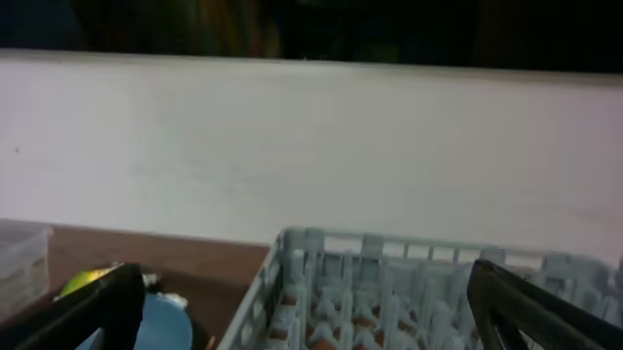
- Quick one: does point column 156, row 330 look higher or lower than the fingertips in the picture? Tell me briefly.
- In the picture, point column 156, row 330 appears lower than the fingertips.
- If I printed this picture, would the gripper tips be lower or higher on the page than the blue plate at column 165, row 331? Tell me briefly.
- In the picture, the gripper tips appear higher than the blue plate at column 165, row 331.
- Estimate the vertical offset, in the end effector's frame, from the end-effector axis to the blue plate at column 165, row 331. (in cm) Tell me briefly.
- Shift 26.0cm down.
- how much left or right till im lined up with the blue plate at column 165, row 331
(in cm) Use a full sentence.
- The sideways correction needed to align the end effector with the blue plate at column 165, row 331 is 17.3cm to the left.
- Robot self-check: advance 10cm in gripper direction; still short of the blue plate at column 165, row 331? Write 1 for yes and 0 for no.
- 1
